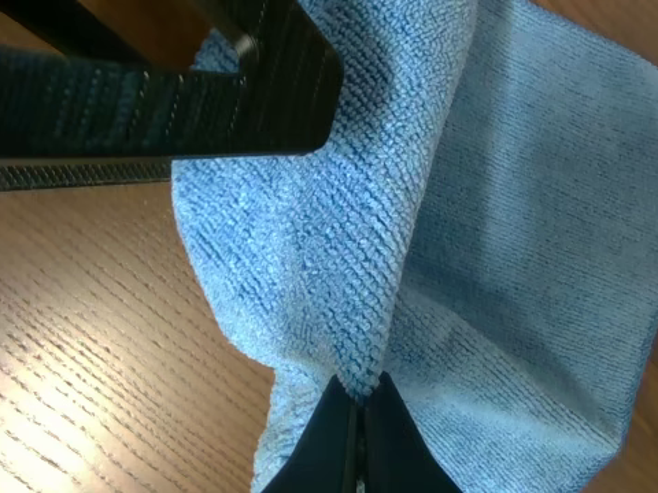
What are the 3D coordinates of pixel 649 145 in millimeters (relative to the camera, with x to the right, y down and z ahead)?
(139, -44, 183)

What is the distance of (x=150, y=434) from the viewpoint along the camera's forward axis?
0.568 feet

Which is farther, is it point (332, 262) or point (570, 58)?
point (570, 58)

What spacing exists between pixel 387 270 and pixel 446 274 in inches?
4.02

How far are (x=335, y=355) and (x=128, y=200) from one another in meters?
0.125

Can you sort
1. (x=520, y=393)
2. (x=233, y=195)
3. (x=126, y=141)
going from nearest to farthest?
(x=126, y=141)
(x=233, y=195)
(x=520, y=393)

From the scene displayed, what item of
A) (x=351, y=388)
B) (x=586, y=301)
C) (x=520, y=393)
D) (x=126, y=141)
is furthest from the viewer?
(x=586, y=301)

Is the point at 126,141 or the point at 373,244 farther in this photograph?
the point at 373,244

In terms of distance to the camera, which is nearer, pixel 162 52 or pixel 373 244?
pixel 373 244

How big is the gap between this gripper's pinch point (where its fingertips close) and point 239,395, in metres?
0.093

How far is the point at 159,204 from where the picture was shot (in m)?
0.173

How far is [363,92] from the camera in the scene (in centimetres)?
9.0

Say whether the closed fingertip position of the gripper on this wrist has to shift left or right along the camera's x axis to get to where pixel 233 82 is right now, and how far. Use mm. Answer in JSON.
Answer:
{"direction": "left", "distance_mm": 17}

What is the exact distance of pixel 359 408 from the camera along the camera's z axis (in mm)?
79

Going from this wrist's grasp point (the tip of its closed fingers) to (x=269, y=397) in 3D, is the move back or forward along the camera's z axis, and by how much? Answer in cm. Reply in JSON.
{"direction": "forward", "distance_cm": 8.1}

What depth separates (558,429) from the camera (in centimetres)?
16.4

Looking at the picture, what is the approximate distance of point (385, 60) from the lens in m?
0.089

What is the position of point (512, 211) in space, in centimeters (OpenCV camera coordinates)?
(7.6, -1.4, 17.9)

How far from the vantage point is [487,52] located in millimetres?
176

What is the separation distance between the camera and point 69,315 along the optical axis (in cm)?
17.0

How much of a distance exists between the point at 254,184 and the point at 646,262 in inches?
7.02

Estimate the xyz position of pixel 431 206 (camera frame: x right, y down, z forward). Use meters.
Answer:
(0.041, -0.016, 0.175)

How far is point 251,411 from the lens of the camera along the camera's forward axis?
0.176 m

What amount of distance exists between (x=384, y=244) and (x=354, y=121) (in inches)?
1.01

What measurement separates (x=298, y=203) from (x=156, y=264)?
0.102 m

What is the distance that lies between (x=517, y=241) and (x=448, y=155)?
0.046m

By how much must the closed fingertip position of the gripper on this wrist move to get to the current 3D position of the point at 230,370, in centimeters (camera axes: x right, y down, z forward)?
(-4.3, 1.4, 8.0)
